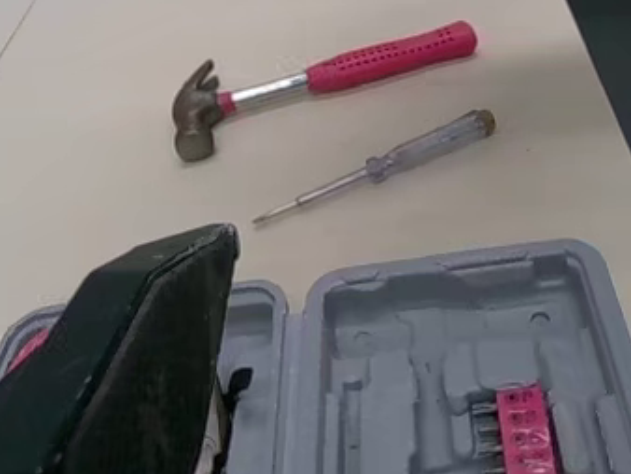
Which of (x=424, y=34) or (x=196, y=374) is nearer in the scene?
(x=196, y=374)

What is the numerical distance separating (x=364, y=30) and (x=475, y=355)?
0.258 metres

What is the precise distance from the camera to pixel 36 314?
328 millimetres

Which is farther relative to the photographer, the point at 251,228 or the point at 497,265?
the point at 251,228

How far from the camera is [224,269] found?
0.329ft

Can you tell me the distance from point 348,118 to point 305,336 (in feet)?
0.499

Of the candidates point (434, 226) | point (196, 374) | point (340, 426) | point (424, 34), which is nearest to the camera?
point (196, 374)

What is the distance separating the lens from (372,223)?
13.56 inches

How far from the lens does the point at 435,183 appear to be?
0.351m

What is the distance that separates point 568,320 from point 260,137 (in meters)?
0.205

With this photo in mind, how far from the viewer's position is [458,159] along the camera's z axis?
1.180 feet

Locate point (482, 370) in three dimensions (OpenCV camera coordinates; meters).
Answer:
(0.060, 0.048, 0.262)

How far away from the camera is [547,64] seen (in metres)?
0.391

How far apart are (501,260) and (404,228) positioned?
6.0cm

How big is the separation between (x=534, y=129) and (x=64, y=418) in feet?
1.085

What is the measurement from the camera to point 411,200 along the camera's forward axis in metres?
0.349

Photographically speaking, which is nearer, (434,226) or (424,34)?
(434,226)

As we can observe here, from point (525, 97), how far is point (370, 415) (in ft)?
0.652

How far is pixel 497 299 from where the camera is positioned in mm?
294

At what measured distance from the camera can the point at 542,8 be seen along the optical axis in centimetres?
42.8

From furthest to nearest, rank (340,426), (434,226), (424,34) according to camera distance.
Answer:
(424,34)
(434,226)
(340,426)

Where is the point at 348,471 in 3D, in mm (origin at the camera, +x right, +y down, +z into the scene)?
(12, 81, 261)

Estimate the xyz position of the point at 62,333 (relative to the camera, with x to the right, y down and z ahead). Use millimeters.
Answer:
(-23, 9, 73)
